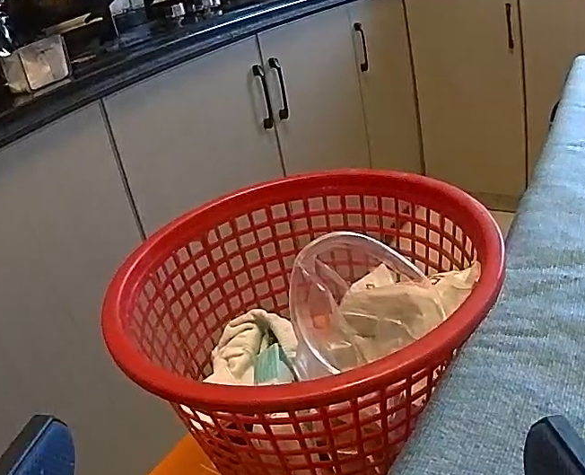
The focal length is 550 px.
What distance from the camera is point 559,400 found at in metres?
0.170

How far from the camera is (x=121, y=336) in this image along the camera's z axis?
0.246 meters

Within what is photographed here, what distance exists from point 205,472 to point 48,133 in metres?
0.498

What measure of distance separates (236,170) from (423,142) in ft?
3.142

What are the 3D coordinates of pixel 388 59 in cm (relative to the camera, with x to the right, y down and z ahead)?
(27.2, -51.2, 151.0)

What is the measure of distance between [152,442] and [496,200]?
4.408 ft

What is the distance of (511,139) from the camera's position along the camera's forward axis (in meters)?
1.606

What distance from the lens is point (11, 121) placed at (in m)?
0.614

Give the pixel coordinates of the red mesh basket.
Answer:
(305, 329)

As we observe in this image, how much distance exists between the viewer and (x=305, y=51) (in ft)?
3.816

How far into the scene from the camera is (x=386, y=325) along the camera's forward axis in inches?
9.99

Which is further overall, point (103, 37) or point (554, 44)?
point (554, 44)

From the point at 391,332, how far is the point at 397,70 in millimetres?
1452

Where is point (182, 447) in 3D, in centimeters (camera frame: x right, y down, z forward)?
(-8.7, 16.5, 40.6)

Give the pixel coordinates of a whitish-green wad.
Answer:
[256,352]

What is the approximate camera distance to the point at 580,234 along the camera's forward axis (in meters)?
0.256

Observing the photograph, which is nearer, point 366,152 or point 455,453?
point 455,453

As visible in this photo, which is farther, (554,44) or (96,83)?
(554,44)

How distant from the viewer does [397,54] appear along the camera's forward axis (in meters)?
1.569
